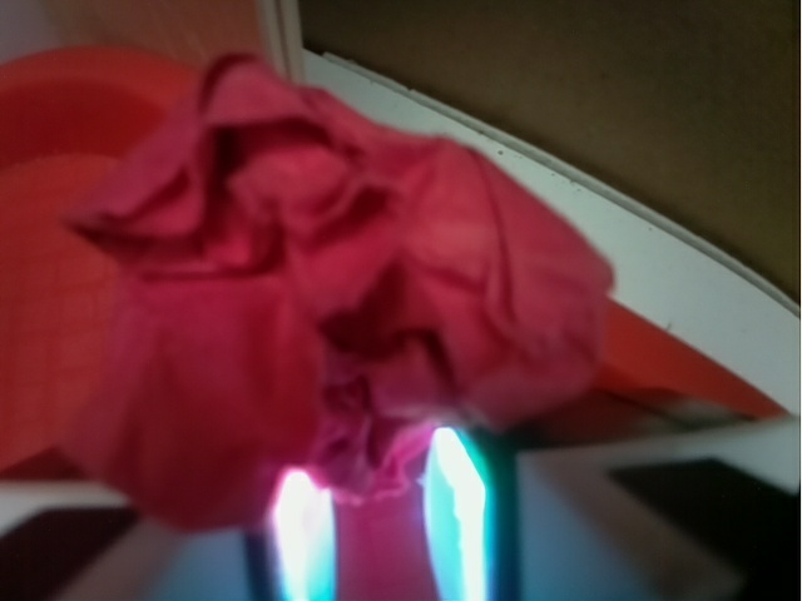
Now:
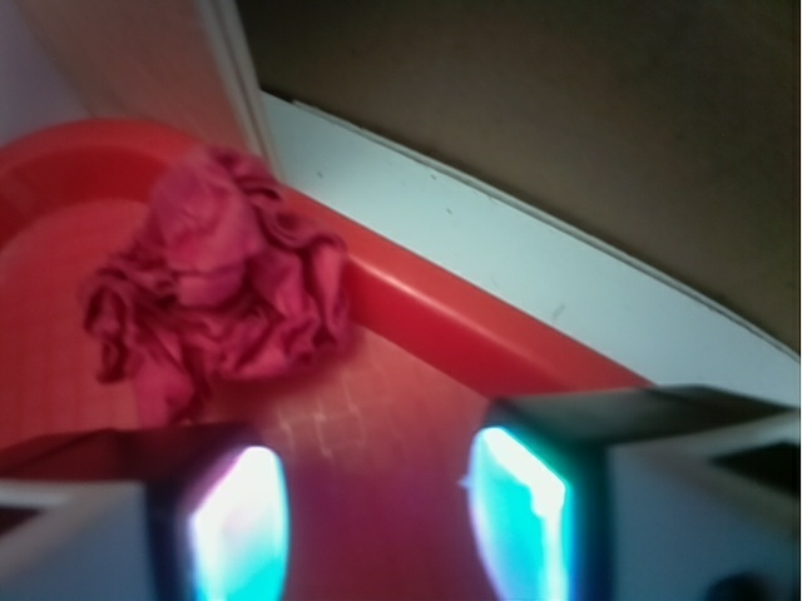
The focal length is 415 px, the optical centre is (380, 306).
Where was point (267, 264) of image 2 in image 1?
moved
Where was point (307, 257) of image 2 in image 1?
moved
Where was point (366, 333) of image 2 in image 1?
moved
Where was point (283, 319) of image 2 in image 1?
moved
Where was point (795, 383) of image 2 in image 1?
out of view
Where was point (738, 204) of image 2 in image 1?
out of view
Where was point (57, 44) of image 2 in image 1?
out of view
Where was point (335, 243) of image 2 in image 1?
moved
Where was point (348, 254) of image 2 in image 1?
moved
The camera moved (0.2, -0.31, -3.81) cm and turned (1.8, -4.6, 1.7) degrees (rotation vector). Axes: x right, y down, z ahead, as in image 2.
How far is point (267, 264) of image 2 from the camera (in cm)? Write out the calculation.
Match in image 1: it moved, so can't triangulate
Depth by eye ≈ 9.4 cm
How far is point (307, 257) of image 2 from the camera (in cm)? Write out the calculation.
Match in image 1: it moved, so can't triangulate
Depth by eye ≈ 9.8 cm
